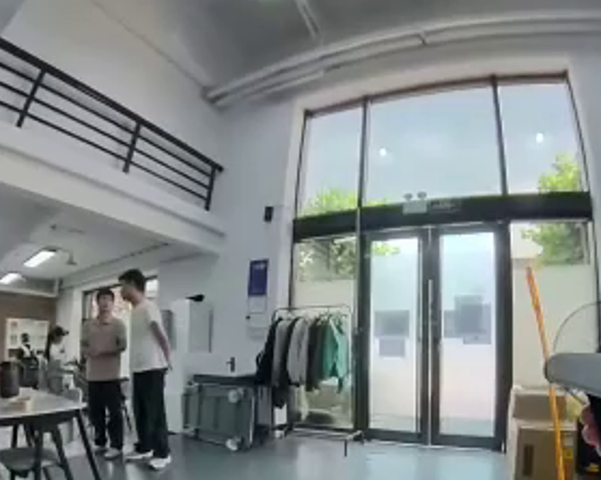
How do the point at column 268, row 207 and the point at column 485, row 330 compare, which is closer to the camera? In the depth comparison of the point at column 268, row 207 and the point at column 485, row 330, the closer one is the point at column 485, row 330.
Camera-to-point at column 244, row 222 range? The estimated depth of the point at column 244, row 222 from the camera is 4.76 m.
Estimate depth: the point at column 459, row 160. The point at column 459, row 160 lies at roughly 3.72 m from the camera.
What is the distance between the camera and the point at column 565, row 233? Measured from the camera, the point at column 565, row 233 is 2.84 m away.
I'd like the distance from the camera to the point at column 412, row 233. The point at column 412, row 233 has a depth from the camera of 3.76 m.
Is the point at column 397, row 272 less than 5 m from the camera? Yes or no? yes
